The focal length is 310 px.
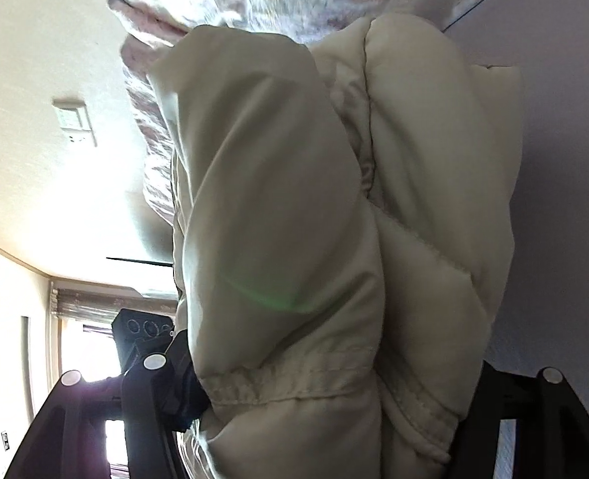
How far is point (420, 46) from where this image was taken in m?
0.070

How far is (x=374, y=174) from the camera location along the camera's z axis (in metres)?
0.082

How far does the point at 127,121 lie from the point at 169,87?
676 mm

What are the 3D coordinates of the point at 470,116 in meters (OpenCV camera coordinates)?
(0.046, -0.032, 0.066)

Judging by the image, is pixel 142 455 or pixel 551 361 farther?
pixel 551 361

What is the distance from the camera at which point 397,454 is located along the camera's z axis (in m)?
0.064

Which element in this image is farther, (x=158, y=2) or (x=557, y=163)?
(x=158, y=2)

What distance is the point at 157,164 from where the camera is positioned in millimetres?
527

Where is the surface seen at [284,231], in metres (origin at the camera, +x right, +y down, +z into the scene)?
(-0.002, -0.002, 0.068)

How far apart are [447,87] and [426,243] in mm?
43

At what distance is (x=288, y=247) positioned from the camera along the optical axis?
0.068 m

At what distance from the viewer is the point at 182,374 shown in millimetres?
84

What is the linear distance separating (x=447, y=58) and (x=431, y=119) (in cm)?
2.3

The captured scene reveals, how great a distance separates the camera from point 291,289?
0.069m

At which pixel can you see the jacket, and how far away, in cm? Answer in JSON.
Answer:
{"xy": [312, 223], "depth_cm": 6.9}

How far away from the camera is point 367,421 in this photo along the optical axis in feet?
0.216

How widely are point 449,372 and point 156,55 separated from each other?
18.51 inches

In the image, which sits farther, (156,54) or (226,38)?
(156,54)
